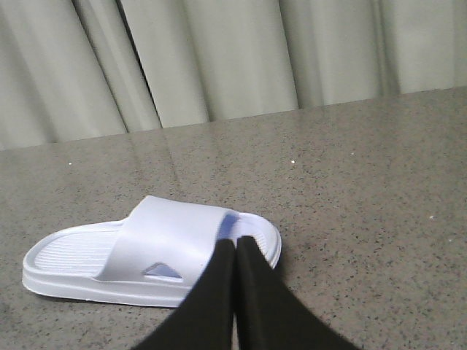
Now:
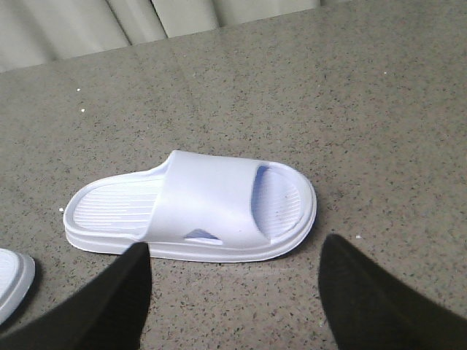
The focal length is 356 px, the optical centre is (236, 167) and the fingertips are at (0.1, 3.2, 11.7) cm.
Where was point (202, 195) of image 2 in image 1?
[167, 230]
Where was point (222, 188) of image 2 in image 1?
[188, 226]
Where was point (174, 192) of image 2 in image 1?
[138, 228]
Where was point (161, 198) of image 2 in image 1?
[123, 233]
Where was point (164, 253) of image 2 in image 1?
[120, 296]
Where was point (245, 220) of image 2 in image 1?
[208, 254]
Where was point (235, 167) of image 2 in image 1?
[203, 211]
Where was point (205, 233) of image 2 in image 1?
[166, 268]
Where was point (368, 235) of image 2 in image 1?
[333, 282]
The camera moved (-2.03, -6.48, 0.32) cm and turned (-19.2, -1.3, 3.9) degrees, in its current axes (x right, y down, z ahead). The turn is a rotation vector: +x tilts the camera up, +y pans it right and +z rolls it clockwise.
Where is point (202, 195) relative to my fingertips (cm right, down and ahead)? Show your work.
Match in image 1: (167, 230)
Lens distortion: small
Corrected for the turn = (167, 230) rotated by (19.2, 1.3, -3.9) degrees = (176, 114)
Shift in y = 114 − 195 = -81 px
Pixels from centre = 114 − 167 = -53 px
Depth = (focal length × move down − pixels from centre × move ahead) ÷ shift = (356 × (-6.48) − (-53) × 0.32) ÷ (-81) = (-2306.88 − (-16.96)) ÷ (-81) = -2289.92 ÷ (-81) = 28.3 cm
Right of the camera = (x − centre x) × depth ÷ focal length = (202 − 236) × 28.3 ÷ 356 = -2.7 cm
Down from the camera = (y − centre y) × depth ÷ focal length = (195 − 167) × 28.3 ÷ 356 = 2.2 cm
Offset = (right, down, depth) − fingertips = (-2.7, 2.2, 28.3) − (0.1, 3.2, 11.7) = (-2.8, -1.0, 16.6) cm
Between the fingers? no
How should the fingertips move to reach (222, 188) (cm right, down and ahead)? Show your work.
Match in image 1: (188, 226)
Lens distortion: small
Corrected for the turn = (188, 226) rotated by (19.2, 1.3, -3.9) degrees = (196, 109)
Shift in y = 109 − 188 = -79 px
Pixels from centre = 109 − 167 = -58 px
Depth = (focal length × move down − pixels from centre × move ahead) ÷ shift = (356 × (-6.48) − (-58) × 0.32) ÷ (-79) = (-2306.88 − (-18.56)) ÷ (-79) = -2288.32 ÷ (-79) = 29.0 cm
Right of the camera = (x − centre x) × depth ÷ focal length = (222 − 236) × 29.0 ÷ 356 = -1.1 cm
Down from the camera = (y − centre y) × depth ÷ focal length = (188 − 167) × 29.0 ÷ 356 = 1.7 cm
Offset = (right, down, depth) − fingertips = (-1.1, 1.7, 29.0) − (0.1, 3.2, 11.7) = (-1.2, -1.5, 17.3) cm
Between the fingers? no
